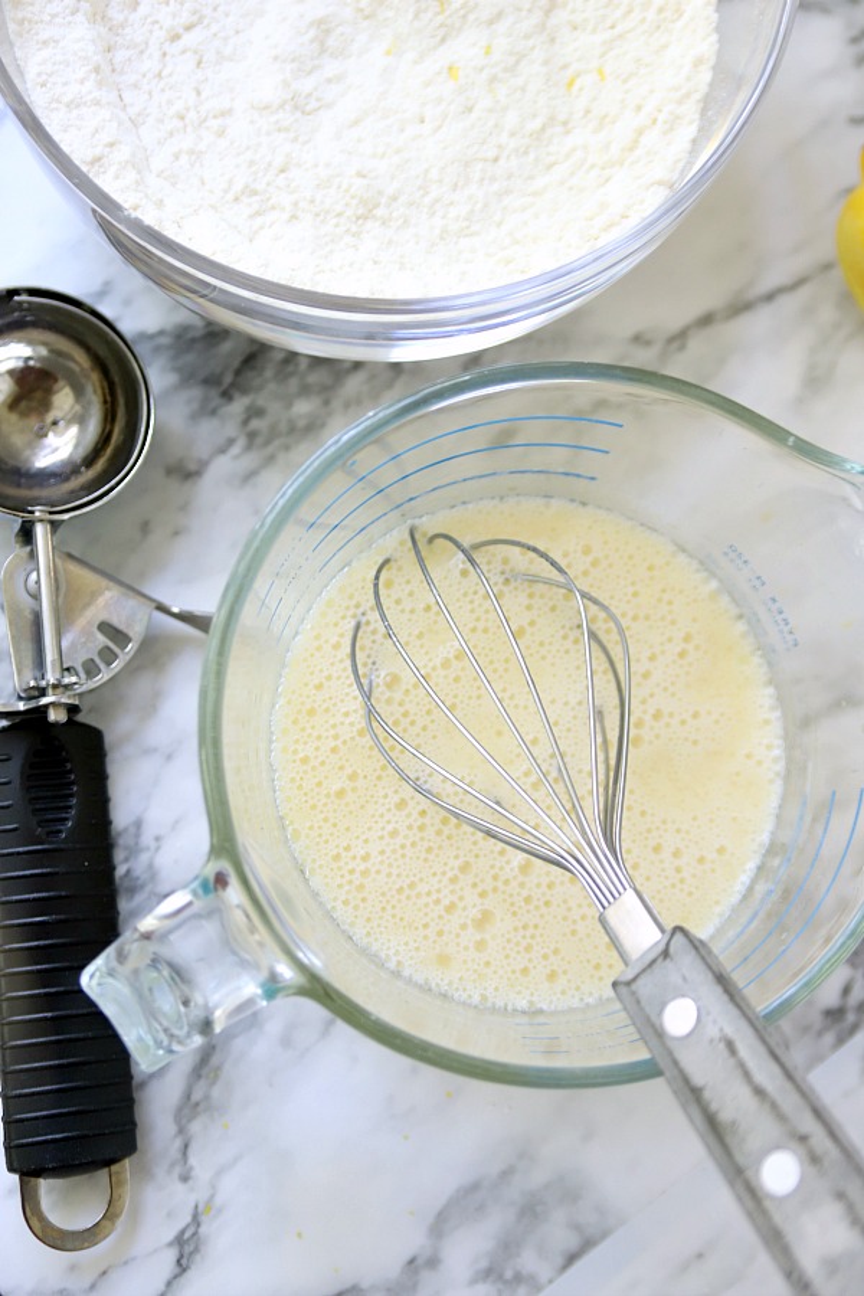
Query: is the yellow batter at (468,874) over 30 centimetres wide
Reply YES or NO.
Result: NO
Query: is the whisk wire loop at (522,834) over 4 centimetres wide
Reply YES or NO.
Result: YES
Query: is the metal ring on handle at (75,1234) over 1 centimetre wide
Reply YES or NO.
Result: YES
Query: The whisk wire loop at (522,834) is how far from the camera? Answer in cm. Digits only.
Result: 46.3
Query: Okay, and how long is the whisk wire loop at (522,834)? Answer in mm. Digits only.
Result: 102
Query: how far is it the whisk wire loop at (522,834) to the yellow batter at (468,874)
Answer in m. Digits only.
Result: 0.017
